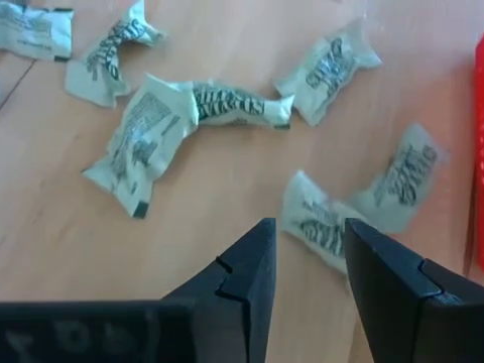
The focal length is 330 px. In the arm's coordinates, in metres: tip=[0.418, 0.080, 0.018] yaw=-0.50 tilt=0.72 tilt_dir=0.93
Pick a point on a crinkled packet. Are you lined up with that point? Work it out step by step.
Crinkled packet: at (343, 53)
Spot straight below the gripper: (306, 247)
Error right in the picture: about 0.020 m
Error up in the picture: about 0.093 m
Picture right, in the arm's axes = (cos(yaw), sin(yaw)) = (cos(-0.50), sin(-0.50)) = (0.878, -0.479)
Picture up, in the arm's axes = (-sin(yaw), cos(yaw)) = (0.479, 0.878)
Move = error right * picture right + error up * picture up = 0.020 * (0.878, -0.479) + 0.093 * (0.479, 0.878) = (0.062, 0.072) m
Target = tip + move = (0.418, 0.080) + (0.062, 0.072) = (0.480, 0.152) m
Length of the move = sqrt(0.062^2 + 0.072^2) = 0.095 m
Lined up (within 0.02 m)? 0.095 >= 0.02, so no
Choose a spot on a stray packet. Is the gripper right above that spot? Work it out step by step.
Stray packet: at (387, 203)
Spot straight below the gripper: (306, 247)
Error right in the picture: about 0.036 m
Error up in the picture: about 0.018 m
Picture right, in the arm's axes = (cos(yaw), sin(yaw)) = (cos(-0.50), sin(-0.50)) = (0.878, -0.479)
Picture up, in the arm's axes = (-sin(yaw), cos(yaw)) = (0.479, 0.878)
Move = error right * picture right + error up * picture up = 0.036 * (0.878, -0.479) + 0.018 * (0.479, 0.878) = (0.040, -0.001) m
Target = tip + move = (0.418, 0.080) + (0.040, -0.001) = (0.458, 0.079) m
Length of the move = sqrt(0.040^2 + (-0.001)^2) = 0.040 m
Lined up (within 0.02 m)? 0.040 >= 0.02, so no
